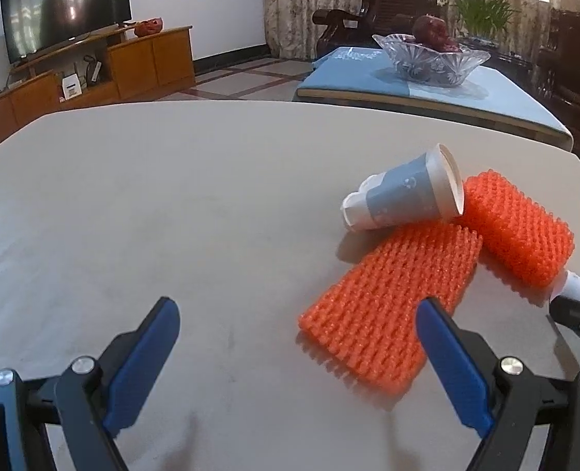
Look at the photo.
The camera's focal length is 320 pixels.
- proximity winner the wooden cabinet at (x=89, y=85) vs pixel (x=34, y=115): pixel (x=34, y=115)
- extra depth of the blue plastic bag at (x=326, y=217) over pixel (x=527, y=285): no blue plastic bag in view
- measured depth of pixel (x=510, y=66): 149.5 cm
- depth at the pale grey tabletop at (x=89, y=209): 28.5 cm
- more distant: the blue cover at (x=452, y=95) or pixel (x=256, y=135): the blue cover at (x=452, y=95)
